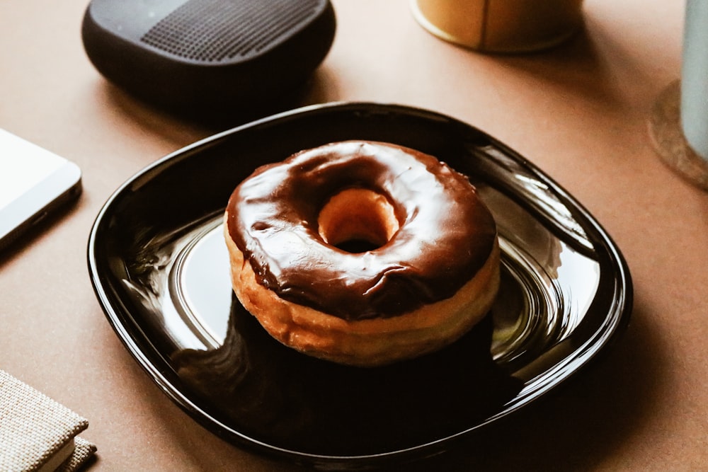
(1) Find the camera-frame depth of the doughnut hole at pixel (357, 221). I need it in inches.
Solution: I'd say 14.7 inches.
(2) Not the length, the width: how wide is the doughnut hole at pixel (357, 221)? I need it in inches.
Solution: Around 1.1 inches across.
